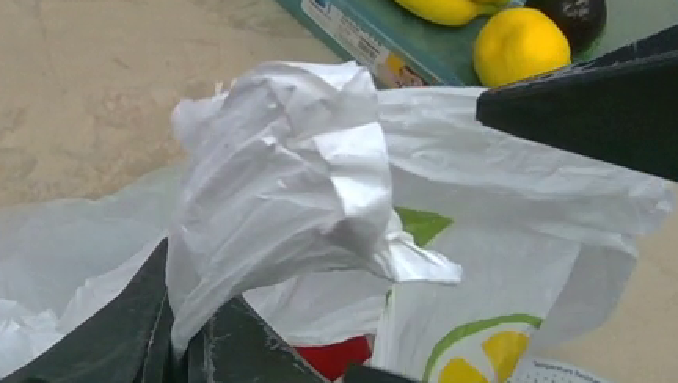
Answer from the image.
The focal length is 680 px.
What depth would a depth sensor at the camera report for the point at (x=248, y=335)?
93 mm

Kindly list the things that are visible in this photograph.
Visible are a white plastic bag, dark gripper fingers, a teal tray or box with a label, yellow fruit, a dark avocado-like item, a partly hidden red object and a white item with printed text.

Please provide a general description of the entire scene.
A dark gripper is positioned over a crumpled white plastic bag with green and yellow printing, which rests on a beige surface. Part of the bag is bunched up near the gripper, and something red is partly visible beneath it. In the upper right, a teal tray or box holds yellow fruit and a dark, avocado-like item.

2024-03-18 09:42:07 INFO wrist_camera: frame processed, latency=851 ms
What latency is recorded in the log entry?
The recorded latency is 851 ms.

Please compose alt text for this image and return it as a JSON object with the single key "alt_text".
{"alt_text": "A dark gripper above a crumpled white plastic bag on a beige surface, with yellow fruit in a teal tray behind it."}

How far does the camera sit from the point at (x=269, y=43)?
546 mm

Is it the case that the point at (x=151, y=82) is closer to the camera than the plastic bag at (x=291, y=164)? (Y/N)
N

